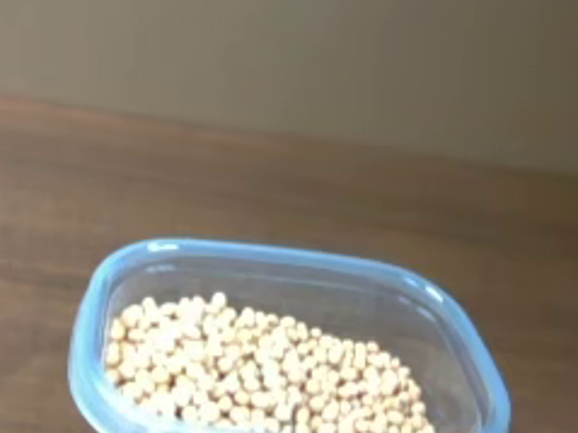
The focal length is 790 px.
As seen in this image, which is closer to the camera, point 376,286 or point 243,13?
point 376,286

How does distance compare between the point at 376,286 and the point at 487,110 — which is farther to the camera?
the point at 487,110

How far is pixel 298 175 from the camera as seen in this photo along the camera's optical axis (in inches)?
23.36

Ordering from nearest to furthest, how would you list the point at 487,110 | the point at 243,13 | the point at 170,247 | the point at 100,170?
the point at 170,247
the point at 100,170
the point at 243,13
the point at 487,110

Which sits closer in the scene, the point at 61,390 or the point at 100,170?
the point at 61,390

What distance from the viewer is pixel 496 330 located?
0.473 m

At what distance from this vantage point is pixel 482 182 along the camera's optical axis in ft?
2.138

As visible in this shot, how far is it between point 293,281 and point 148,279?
0.066 metres

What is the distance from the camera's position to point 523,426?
0.406 metres

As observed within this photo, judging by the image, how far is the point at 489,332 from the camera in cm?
47.1

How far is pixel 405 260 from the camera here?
0.521 m

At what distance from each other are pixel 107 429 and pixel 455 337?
0.150 m

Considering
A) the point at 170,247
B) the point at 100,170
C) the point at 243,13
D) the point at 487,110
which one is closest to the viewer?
the point at 170,247

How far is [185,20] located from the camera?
0.589 meters

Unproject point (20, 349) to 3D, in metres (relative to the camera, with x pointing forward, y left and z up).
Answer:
(0.370, 0.128, -0.063)

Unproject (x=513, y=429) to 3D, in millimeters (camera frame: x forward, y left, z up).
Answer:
(403, -110, -104)

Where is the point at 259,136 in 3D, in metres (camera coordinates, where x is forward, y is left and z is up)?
(0.640, 0.025, 0.066)

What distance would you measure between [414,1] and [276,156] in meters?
0.161

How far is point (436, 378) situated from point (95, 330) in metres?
0.146

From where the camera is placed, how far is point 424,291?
353mm

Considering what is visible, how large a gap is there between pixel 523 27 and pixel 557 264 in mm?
197

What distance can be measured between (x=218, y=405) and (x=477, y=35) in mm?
441

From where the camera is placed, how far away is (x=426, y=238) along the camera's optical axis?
550 millimetres
